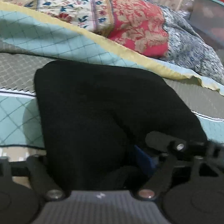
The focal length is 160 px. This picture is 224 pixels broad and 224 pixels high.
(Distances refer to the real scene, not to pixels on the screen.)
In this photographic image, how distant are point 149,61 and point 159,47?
11.7 cm

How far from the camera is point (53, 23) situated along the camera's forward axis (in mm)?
245

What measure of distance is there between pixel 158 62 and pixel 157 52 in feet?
0.134

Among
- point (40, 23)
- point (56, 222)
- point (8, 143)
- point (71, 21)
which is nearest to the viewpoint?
point (56, 222)

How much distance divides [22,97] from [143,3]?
422mm

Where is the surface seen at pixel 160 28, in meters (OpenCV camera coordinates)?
(0.162, -0.267, 0.430)

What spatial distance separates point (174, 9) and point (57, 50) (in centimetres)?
119.1

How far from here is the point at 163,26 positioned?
17.27 inches

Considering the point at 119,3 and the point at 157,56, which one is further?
the point at 157,56

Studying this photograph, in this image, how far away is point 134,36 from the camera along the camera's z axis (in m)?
0.377

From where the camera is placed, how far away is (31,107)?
0.180 metres

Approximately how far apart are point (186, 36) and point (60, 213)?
65.6 cm

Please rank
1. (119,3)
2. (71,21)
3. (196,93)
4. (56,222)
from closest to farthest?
(56,222), (71,21), (119,3), (196,93)

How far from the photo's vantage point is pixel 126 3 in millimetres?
336

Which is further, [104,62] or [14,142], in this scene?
[104,62]

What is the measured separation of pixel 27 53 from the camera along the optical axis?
0.246 m

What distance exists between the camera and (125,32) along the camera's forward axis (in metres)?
0.356

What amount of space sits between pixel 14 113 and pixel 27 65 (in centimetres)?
10.8

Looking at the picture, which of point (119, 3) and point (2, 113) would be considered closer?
point (2, 113)

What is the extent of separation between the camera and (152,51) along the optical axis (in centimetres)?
42.2

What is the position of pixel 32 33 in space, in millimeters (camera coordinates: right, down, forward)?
(-147, -147, 235)

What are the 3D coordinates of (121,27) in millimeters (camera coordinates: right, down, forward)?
(27, -205, 339)

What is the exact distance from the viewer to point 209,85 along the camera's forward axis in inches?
21.15
